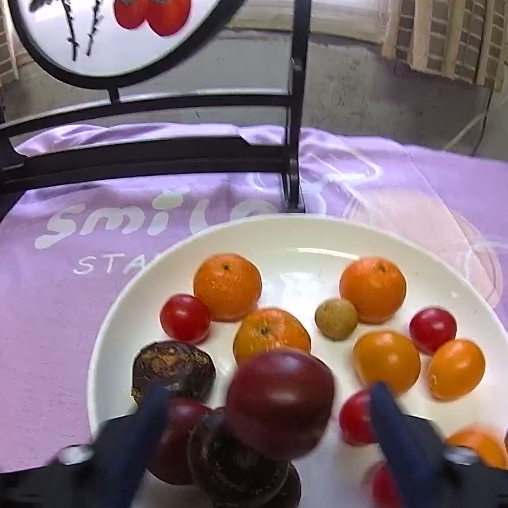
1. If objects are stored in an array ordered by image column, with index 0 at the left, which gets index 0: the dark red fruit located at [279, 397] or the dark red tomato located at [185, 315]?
The dark red tomato.
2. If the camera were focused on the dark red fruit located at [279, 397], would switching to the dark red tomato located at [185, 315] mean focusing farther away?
Yes.
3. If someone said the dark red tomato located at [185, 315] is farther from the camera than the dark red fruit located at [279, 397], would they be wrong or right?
Right.
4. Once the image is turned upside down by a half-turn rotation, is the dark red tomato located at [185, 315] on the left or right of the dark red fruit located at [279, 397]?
Right.
